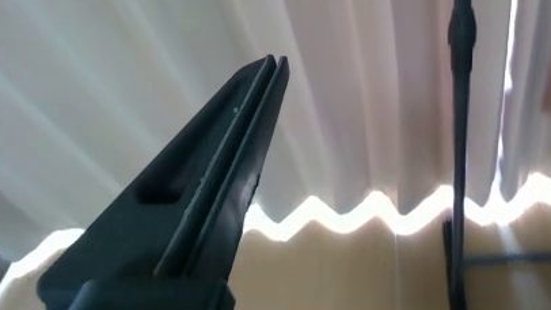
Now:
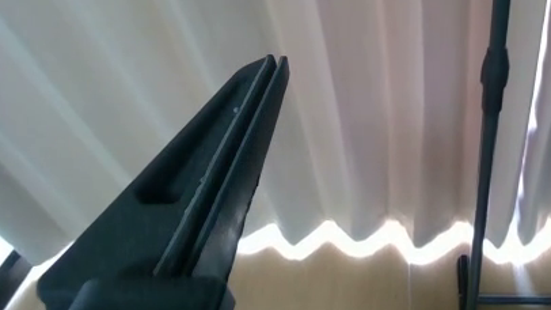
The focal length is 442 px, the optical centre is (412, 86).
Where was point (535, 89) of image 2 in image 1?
[508, 47]
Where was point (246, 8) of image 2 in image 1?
out of view
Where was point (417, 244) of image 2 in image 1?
[402, 211]
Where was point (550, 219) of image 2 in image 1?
[531, 175]
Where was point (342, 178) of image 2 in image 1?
[321, 153]
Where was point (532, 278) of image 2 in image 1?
[517, 236]
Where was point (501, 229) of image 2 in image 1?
[483, 189]
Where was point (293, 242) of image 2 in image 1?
[277, 220]
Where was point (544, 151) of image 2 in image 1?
[522, 110]
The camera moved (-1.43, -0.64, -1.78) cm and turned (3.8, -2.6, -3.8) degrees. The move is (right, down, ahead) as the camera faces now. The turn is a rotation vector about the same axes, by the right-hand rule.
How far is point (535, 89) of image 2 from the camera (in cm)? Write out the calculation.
Match in image 1: (508, 47)
Lens distortion: small
With the camera's turn undone = (508, 47) rotated by (-3.8, 2.6, 3.8) degrees = (530, 83)
Shift in y = 83 - 89 = -6 px, too small to triangulate
Depth by eye ~ 85.1 cm
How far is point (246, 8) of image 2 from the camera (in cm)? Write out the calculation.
Match in image 1: out of view, so can't triangulate
Depth by eye ~ 74.7 cm
